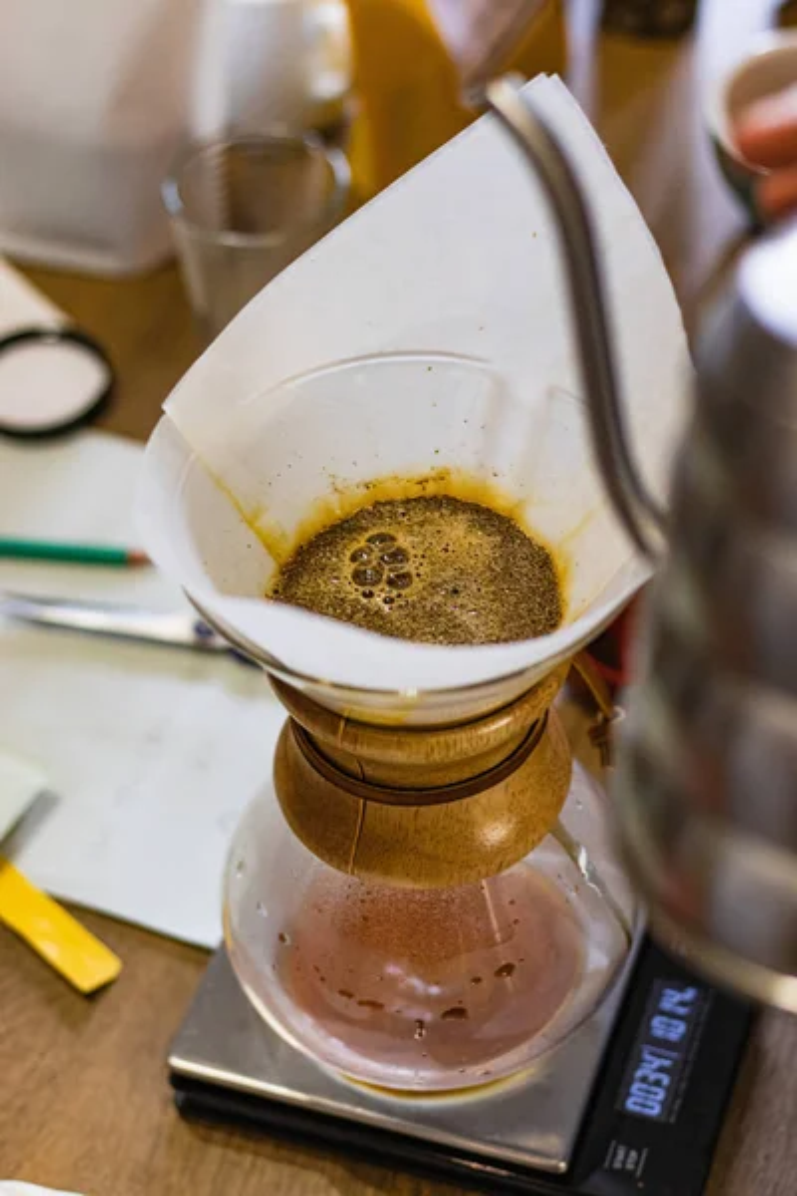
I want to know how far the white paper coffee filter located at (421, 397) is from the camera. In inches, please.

24.4

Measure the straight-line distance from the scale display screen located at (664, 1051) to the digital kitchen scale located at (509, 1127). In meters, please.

0.053

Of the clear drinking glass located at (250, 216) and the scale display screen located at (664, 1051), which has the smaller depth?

scale display screen

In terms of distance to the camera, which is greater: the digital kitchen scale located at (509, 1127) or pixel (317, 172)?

pixel (317, 172)

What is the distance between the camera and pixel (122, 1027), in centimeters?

68.7

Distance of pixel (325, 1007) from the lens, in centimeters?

64.7

